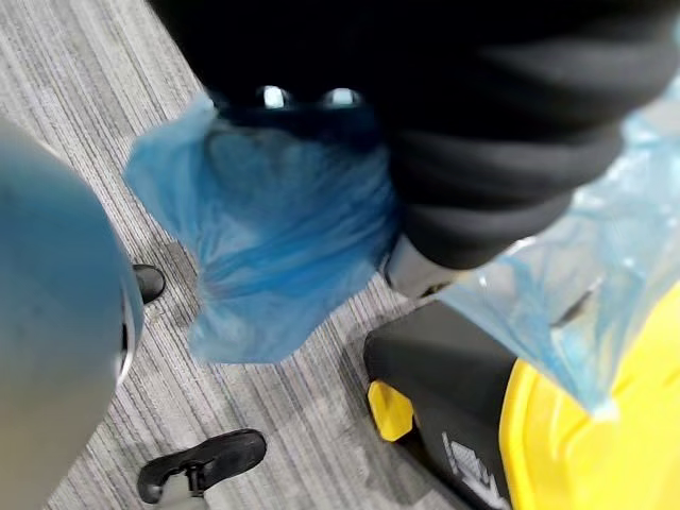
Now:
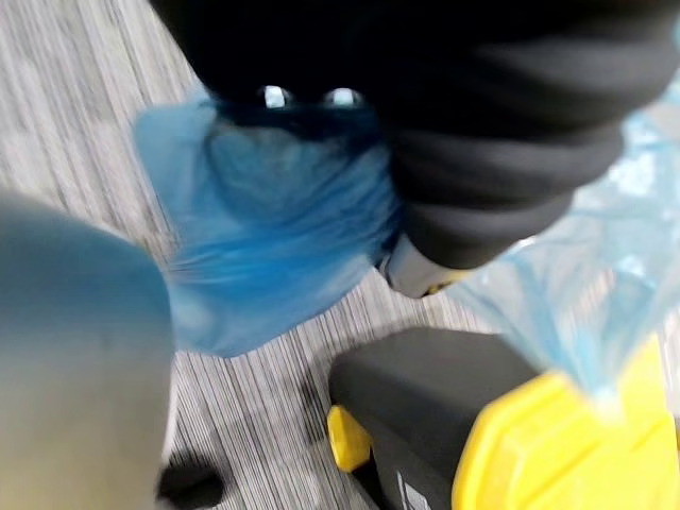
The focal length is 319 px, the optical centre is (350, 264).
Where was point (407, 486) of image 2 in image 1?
[453, 443]
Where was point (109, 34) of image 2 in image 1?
[116, 51]
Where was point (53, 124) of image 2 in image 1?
[79, 145]
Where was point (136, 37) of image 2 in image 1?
[141, 51]
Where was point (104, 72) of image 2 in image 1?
[117, 89]
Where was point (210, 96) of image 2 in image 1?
on the gripper
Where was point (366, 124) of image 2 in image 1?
on the gripper
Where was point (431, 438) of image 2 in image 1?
[473, 392]
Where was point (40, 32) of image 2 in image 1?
[52, 58]
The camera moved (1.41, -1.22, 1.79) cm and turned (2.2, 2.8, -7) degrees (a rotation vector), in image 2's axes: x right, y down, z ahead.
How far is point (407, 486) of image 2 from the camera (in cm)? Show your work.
In image 1: (453, 443)
Lens distortion: small
With the camera's turn undone = (453, 443) rotated by (-2.2, -2.8, 7) degrees = (415, 467)
Shift in y = 467 - 486 = -19 px
Pixels from centre = 467 - 264 = 203 px
Depth = (focal length * move down - pixels from centre * move ahead) / shift = (319 * (-1.22) - 203 * 1.79) / (-19) = (-389.18 - 363.37) / (-19) = -752.55 / (-19) = 39.6 cm
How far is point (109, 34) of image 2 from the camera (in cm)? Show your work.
In image 1: (116, 51)
Lens distortion: small
With the camera's turn undone = (116, 51) rotated by (-2.2, -2.8, 7) degrees = (126, 33)
Shift in x = 126 - 109 = 17 px
Pixels from centre = 126 - 350 = -224 px
Depth = (focal length * move right - pixels from centre * move ahead) / shift = (319 * 1.41 - (-224) * 1.79) / 17 = (449.79 - (-400.96)) / 17 = 850.75 / 17 = 50.0 cm
